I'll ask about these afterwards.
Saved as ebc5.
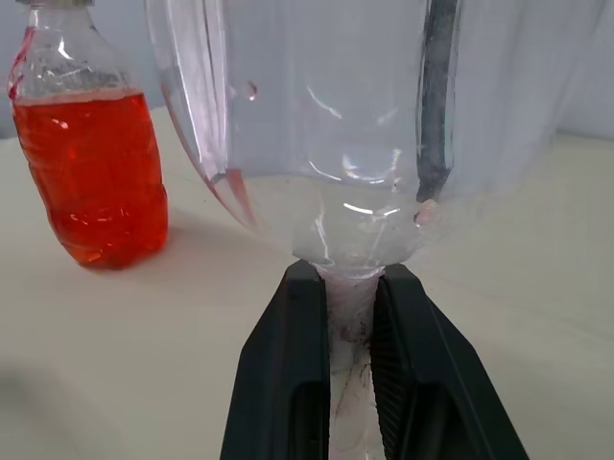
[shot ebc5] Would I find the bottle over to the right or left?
left
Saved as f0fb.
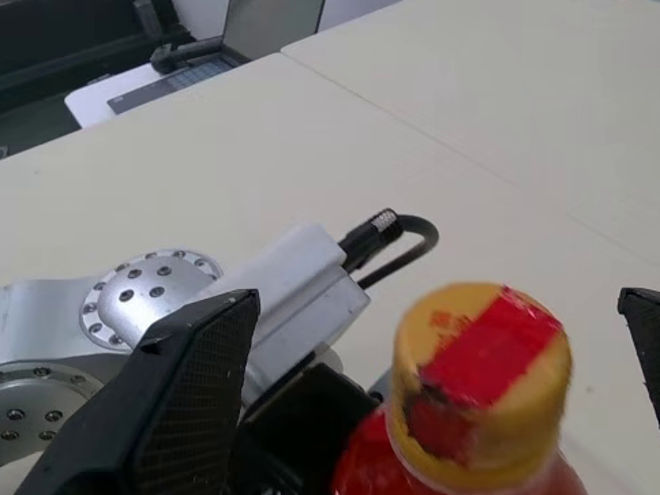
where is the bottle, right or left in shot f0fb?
right
